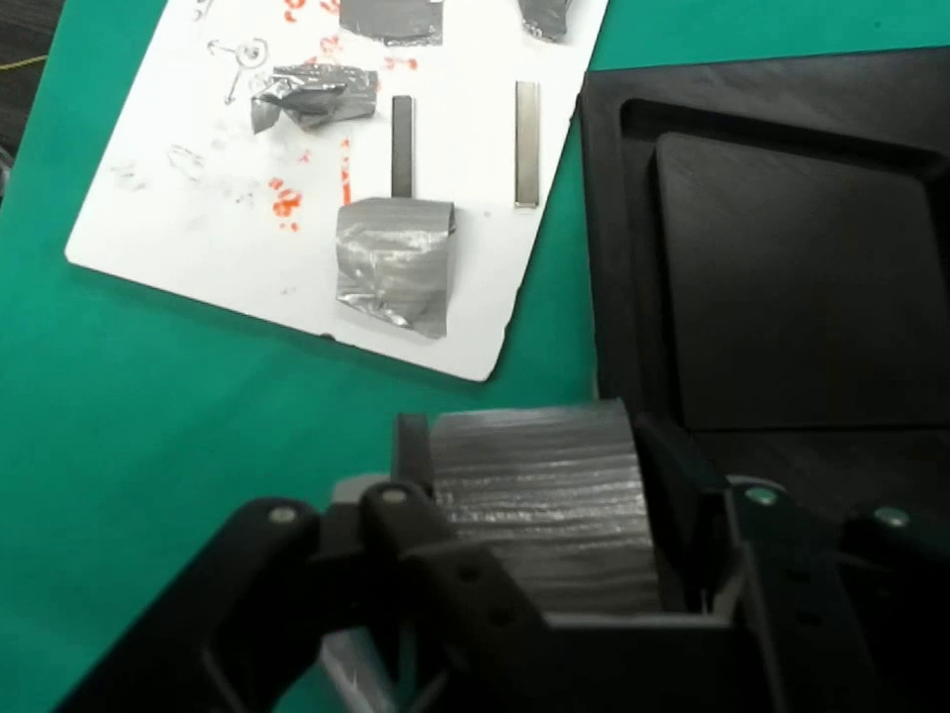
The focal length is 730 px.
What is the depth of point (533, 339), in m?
0.305
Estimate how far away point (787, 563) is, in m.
0.100
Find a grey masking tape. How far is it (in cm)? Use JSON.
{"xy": [396, 231], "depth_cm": 30.1}
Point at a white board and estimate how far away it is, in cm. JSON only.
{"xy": [207, 219], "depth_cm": 32.9}
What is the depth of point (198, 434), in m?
0.316
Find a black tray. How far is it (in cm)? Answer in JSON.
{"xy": [814, 330], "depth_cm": 26.8}
